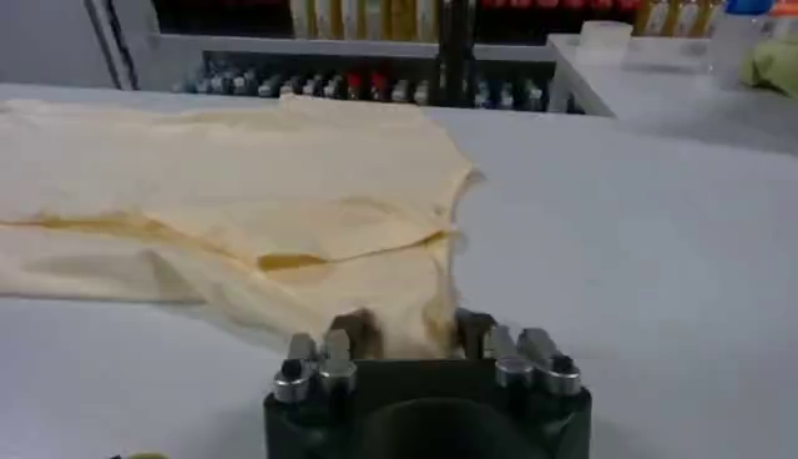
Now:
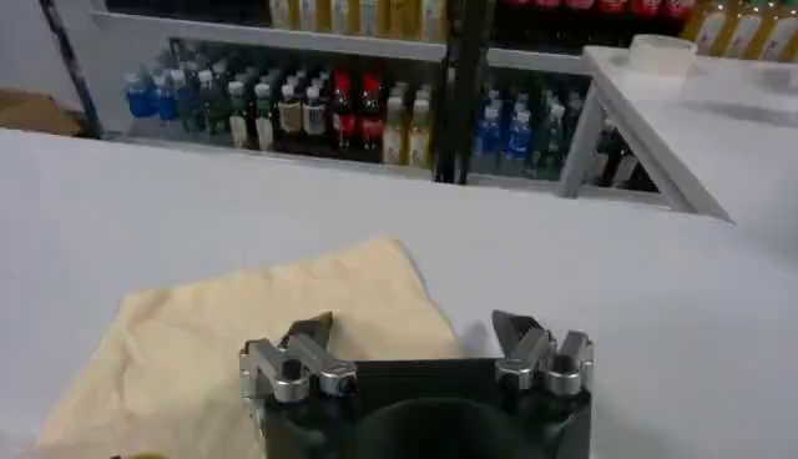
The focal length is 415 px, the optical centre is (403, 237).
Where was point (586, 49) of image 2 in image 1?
[549, 37]
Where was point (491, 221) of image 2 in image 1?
[456, 122]
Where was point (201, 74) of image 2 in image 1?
[235, 80]
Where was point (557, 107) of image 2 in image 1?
[535, 91]
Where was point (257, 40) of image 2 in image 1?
[280, 49]
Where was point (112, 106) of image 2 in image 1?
hidden
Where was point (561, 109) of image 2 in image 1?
[538, 92]
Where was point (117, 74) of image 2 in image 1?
[166, 85]
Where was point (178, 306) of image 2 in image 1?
[274, 155]
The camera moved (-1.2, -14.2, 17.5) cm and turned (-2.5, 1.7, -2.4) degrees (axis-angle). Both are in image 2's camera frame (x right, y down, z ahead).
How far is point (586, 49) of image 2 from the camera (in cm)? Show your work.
Same point in image 1: (549, 37)
Lens distortion: small
Without the rotation = (549, 37) rotated by (2.5, -1.7, 2.4) degrees = (547, 23)
Disparity in x = 547 - 586 = -39 px
Pixels from centre = 547 - 403 = 144 px
Depth = (focal length * move right - pixels from centre * move ahead) / disparity = (415 * (-1.2) - 144 * 17.5) / (-39) = (-498 - 2520) / (-39) = -3018 / (-39) = 77.4 cm
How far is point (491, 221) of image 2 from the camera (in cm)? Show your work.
Same point in image 1: (456, 122)
Lens distortion: small
Without the rotation = (456, 122) rotated by (2.5, -1.7, 2.4) degrees = (449, 105)
Disparity in y = 105 - 221 = -116 px
Pixels from centre = 105 - 237 = -132 px
Depth = (focal length * move down - pixels from centre * move ahead) / disparity = (415 * (-14.2) - (-132) * 17.5) / (-116) = (-5893 - (-2310)) / (-116) = -3583 / (-116) = 30.9 cm
